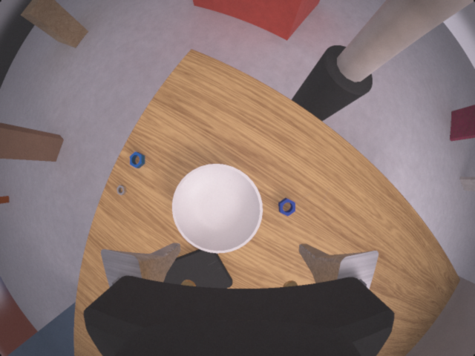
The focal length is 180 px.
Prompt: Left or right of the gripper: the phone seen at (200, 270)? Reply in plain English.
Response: Relative to the gripper, the phone seen at (200, 270) is on the left.

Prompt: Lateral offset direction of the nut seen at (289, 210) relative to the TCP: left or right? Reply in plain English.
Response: To reach the nut seen at (289, 210), the hand has to go right.

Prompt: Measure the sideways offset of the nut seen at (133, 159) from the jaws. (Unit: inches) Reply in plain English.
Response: Measured left/right from the fingertips, the nut seen at (133, 159) sits 6 inches left.

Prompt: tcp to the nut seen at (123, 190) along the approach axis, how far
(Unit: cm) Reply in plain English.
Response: The along-axis distance from the fingertips to the nut seen at (123, 190) works out to 11 centimetres.

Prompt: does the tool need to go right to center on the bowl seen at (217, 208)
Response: no

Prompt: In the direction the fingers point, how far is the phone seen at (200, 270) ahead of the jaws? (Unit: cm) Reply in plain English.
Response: Along the gripper's pointing direction, the phone seen at (200, 270) lies ahead of the fingertips by 11 centimetres.

